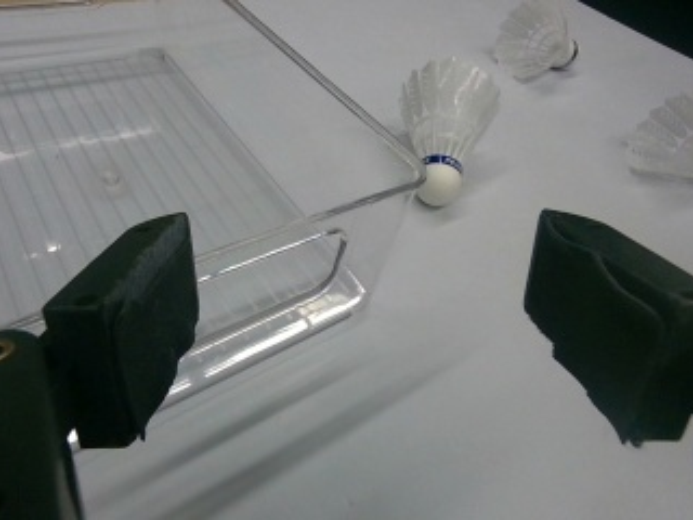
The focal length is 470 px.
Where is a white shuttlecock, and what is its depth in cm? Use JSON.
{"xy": [451, 92], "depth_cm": 27.1}
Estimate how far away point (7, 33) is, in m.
0.321
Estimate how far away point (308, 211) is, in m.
0.253
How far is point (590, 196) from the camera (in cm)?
31.5
